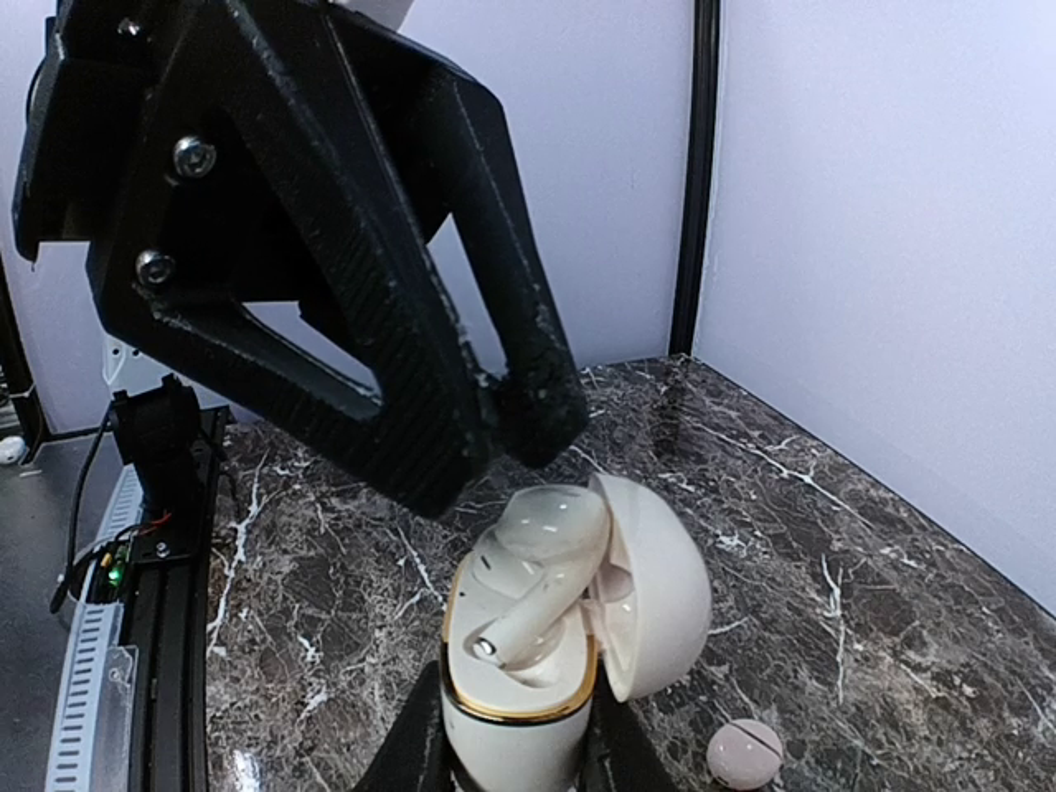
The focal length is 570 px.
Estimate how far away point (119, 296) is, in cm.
7.8
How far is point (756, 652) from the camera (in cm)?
37.3
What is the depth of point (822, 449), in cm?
62.9
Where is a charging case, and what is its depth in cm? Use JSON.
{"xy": [515, 721], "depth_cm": 6.4}
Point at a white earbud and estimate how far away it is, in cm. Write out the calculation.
Position in the image: (540, 556)
Opposite edges: (474, 652), (583, 488)
Apparent size = √((583 - 474)² + (652 - 488)²) = 197 px
True size ≈ 3.0 cm
Distance = focal length · true size / apparent size = 570 · 3.0 / 197 = 8.7 cm
